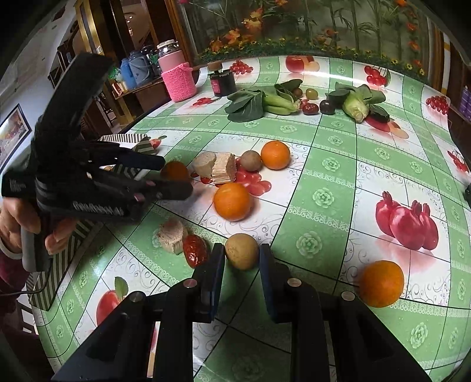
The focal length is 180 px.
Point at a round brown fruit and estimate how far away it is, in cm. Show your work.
Position in the image: (241, 251)
Opposite edges: (241, 233), (241, 270)
Apparent span = 270 − 233 = 37 px
Actual span ≈ 2.4 cm
Distance = focal length × actual span ÷ apparent span = 180 × 2.4 ÷ 37 = 11.7 cm
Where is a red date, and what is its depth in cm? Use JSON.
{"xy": [194, 250], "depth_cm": 12.9}
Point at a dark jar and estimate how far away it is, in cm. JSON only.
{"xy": [222, 82], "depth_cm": 34.5}
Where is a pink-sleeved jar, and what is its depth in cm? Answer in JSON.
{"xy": [178, 79], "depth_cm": 36.8}
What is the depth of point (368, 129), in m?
0.21
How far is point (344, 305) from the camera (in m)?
0.06
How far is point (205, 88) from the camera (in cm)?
46.9
